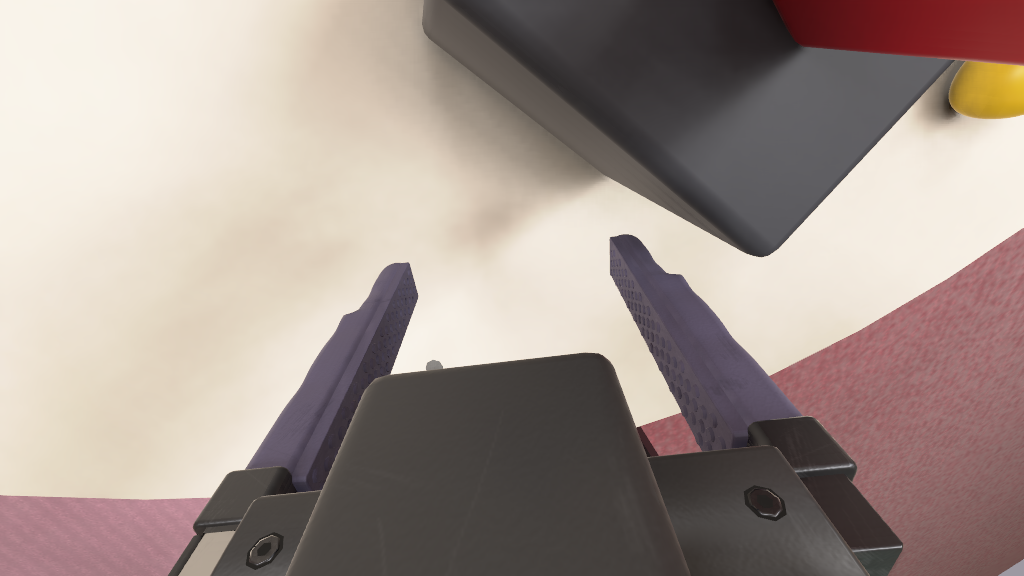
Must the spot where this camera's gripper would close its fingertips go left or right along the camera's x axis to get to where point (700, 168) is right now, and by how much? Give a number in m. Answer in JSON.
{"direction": "right", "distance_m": 0.048}

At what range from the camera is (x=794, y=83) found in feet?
0.320

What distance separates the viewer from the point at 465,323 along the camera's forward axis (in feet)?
0.818

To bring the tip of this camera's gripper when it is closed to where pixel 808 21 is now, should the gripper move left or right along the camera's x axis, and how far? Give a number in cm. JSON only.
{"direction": "right", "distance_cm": 6.2}

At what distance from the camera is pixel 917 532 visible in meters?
2.470

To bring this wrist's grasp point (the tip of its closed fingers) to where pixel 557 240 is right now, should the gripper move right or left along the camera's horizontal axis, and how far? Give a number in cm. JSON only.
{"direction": "right", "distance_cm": 2.7}

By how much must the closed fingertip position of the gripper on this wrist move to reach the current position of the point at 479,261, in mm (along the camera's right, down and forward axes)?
(-18, -7, 64)

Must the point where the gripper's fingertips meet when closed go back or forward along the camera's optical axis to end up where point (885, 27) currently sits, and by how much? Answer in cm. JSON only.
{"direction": "back", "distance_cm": 9.5}

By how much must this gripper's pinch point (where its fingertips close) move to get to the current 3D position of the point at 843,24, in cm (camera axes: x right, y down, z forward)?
(6.5, -4.3, -8.9)

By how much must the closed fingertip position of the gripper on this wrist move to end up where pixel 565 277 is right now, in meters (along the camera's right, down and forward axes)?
(0.033, 0.002, 0.080)

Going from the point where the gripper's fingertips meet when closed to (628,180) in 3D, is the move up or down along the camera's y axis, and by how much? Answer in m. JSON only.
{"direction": "up", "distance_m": 0.034}

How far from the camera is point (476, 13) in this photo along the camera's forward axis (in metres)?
0.080

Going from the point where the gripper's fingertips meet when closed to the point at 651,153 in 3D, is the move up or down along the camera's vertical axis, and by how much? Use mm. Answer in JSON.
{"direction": "up", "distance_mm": 24}

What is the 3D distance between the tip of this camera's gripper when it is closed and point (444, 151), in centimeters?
7.5

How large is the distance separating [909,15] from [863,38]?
0.037 ft

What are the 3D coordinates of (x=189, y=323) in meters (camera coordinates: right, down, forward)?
(-0.171, 0.019, 0.215)

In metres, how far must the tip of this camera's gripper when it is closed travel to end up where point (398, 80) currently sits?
0.100

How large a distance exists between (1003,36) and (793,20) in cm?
3.5

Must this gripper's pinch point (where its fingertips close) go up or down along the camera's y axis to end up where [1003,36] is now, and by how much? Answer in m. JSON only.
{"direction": "up", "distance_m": 0.029}
